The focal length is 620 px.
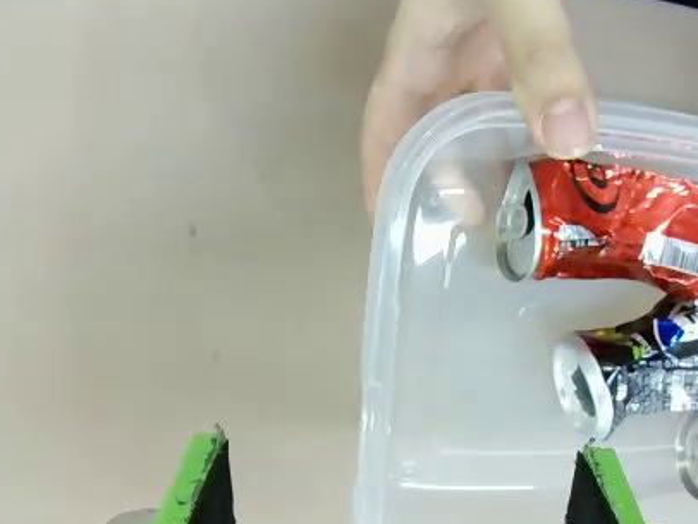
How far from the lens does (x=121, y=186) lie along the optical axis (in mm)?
384

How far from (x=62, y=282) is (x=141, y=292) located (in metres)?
0.057

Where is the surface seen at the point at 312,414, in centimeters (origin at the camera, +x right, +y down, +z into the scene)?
(-2.6, 10.5, 42.2)

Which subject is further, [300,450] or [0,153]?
[300,450]

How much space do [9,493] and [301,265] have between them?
0.296m

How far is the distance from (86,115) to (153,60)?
0.056 m

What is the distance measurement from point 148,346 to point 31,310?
3.48 inches

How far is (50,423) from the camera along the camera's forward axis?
408mm

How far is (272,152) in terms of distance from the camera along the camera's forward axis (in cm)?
38.9

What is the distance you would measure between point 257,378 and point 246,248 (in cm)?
8.9

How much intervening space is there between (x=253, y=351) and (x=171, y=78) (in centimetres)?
18.7

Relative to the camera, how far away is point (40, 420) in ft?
1.336

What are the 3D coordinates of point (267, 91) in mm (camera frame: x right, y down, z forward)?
(-51, -107, 381)

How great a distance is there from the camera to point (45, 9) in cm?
35.7

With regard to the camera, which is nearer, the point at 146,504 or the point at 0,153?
the point at 0,153

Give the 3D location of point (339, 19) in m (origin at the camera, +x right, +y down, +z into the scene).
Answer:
(-0.007, -0.154, 0.376)

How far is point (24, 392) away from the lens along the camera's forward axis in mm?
402

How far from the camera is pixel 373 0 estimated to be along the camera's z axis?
0.375 meters

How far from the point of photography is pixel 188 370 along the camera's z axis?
41.0 centimetres

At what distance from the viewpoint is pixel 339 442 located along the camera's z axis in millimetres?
428
